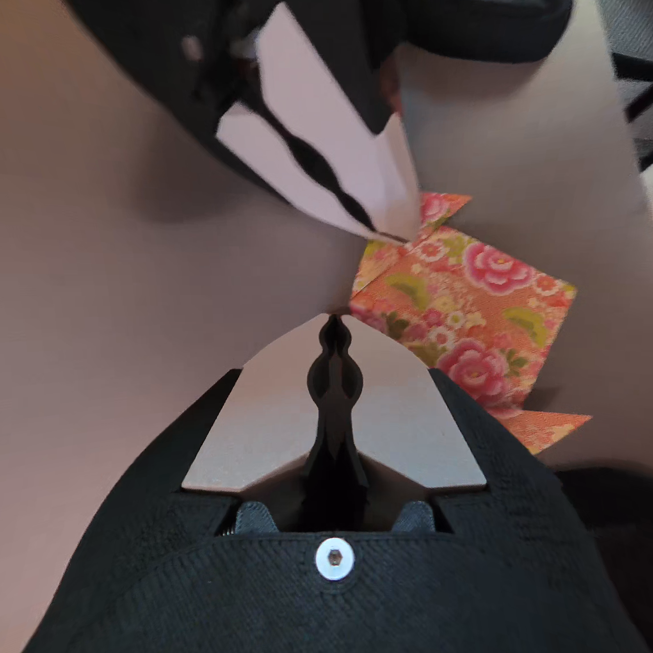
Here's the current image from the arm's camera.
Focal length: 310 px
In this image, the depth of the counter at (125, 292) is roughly 5.6 inches.
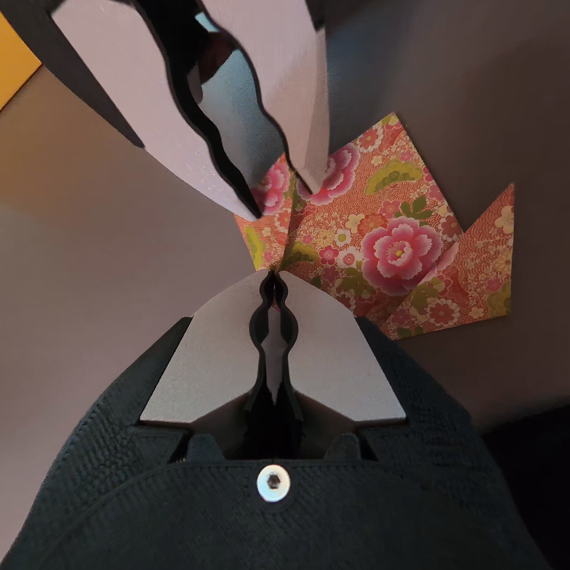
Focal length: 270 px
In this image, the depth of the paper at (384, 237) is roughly 5.2 inches.
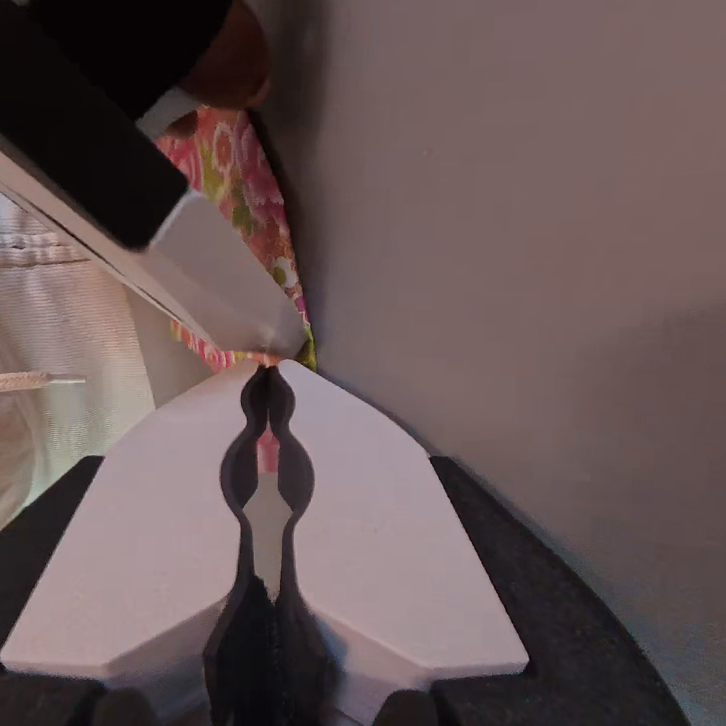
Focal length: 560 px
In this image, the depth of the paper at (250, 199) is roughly 5.0 inches.
